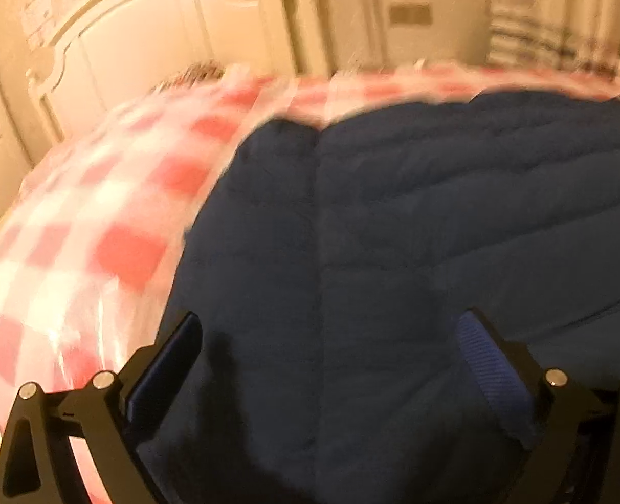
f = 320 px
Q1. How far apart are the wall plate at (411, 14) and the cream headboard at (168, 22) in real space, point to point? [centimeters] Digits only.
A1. 95.6

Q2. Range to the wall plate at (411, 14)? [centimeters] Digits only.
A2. 89.8

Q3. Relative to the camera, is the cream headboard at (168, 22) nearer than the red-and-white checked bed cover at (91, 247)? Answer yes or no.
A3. no

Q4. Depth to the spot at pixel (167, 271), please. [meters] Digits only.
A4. 0.218

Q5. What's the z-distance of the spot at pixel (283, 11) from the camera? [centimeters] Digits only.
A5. 89.6

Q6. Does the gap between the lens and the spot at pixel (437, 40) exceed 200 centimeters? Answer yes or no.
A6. no

